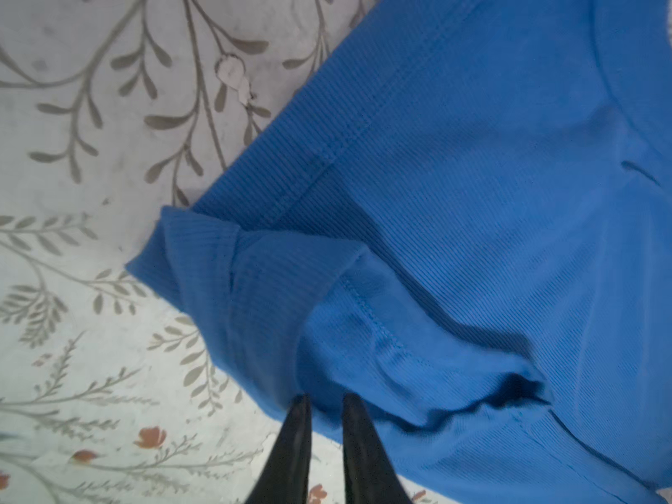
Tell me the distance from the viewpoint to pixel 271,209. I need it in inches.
4 in or so.
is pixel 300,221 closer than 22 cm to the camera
Yes.
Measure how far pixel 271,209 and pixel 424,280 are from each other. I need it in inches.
Around 3 in, point to point.
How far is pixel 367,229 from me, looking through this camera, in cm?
It's roughly 11 cm from the lens.
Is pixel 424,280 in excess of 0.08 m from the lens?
Yes.
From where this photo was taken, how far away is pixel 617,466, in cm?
Looks like 24 cm.
